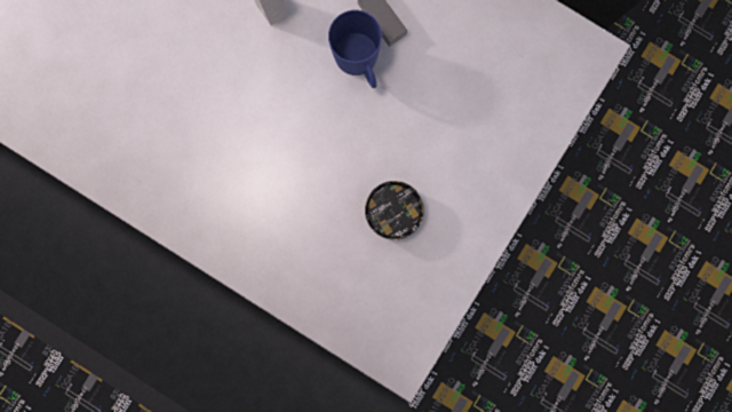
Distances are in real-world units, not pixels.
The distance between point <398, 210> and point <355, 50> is 0.317 m.
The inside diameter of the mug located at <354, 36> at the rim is 0.090 m.
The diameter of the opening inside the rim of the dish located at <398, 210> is 0.106 m.
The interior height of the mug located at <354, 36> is 0.097 m.
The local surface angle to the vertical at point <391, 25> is 90°.
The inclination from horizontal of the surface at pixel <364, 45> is 1°.
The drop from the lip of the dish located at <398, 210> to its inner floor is 0.026 m.
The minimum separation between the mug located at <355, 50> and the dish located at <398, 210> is 0.172 m.
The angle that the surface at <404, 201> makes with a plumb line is 90°.
